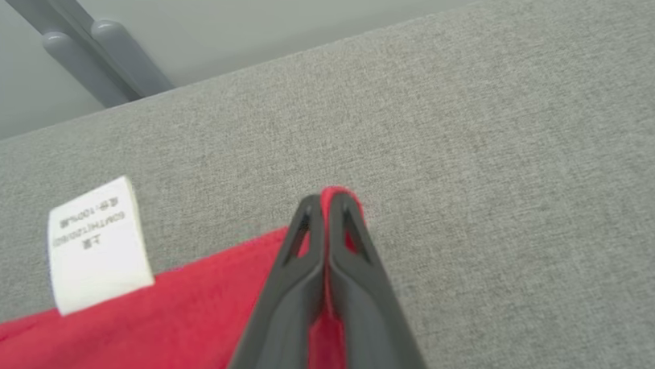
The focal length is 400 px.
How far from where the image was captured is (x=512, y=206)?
0.534 ft

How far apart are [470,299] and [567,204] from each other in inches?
2.21

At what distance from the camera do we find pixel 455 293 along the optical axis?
0.151 meters

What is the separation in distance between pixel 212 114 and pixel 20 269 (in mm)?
119

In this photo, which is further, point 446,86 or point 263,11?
point 263,11

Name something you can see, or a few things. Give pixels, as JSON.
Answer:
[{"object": "white label", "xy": [98, 242]}]

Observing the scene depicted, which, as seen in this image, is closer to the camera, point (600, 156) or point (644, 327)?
point (644, 327)

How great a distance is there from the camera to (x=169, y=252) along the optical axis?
0.570 ft

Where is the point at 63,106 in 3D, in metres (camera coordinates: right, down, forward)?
(-0.403, -0.119, 0.584)

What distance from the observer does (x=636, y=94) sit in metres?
0.180

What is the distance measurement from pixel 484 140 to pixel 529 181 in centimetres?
2.6

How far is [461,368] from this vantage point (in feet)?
0.459

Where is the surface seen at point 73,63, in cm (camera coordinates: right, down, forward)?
(-33.6, -16.0, 50.4)

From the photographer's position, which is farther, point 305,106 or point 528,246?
point 305,106

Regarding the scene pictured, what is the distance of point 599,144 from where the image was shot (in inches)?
6.71

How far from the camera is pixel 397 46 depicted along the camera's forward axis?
21.8 centimetres

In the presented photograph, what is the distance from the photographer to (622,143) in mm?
170

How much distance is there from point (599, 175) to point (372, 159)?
0.093 meters
